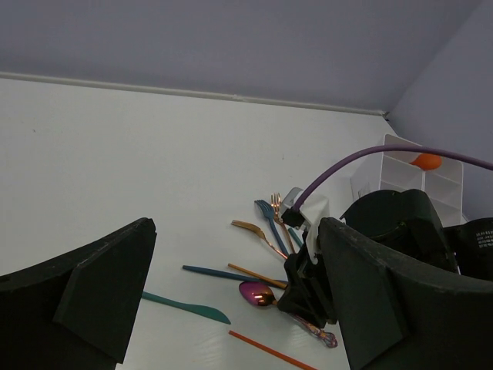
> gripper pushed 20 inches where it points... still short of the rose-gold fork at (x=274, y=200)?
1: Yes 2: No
2
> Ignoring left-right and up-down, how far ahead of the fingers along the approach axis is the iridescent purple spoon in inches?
3 inches.
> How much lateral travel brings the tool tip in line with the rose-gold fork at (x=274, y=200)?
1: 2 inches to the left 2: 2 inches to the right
2
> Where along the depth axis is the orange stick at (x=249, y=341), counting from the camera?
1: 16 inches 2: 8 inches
1
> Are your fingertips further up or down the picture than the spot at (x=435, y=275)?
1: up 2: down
1
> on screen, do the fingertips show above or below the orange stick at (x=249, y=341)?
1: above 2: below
1
